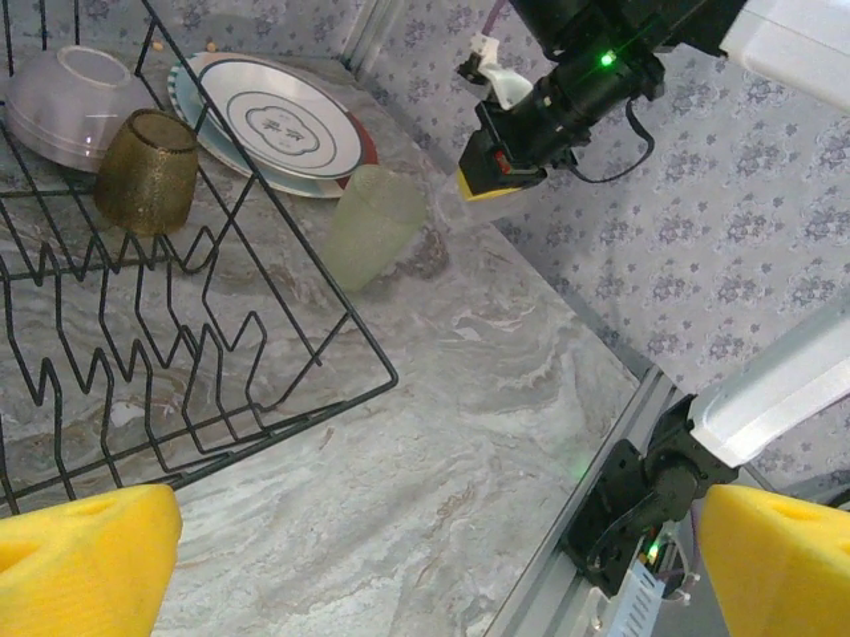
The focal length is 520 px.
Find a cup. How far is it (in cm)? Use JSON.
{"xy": [149, 169], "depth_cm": 38.9}
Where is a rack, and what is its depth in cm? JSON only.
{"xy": [164, 358], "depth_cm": 40.0}
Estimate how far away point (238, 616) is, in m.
0.324
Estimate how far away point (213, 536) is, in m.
0.343
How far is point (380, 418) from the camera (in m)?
0.474
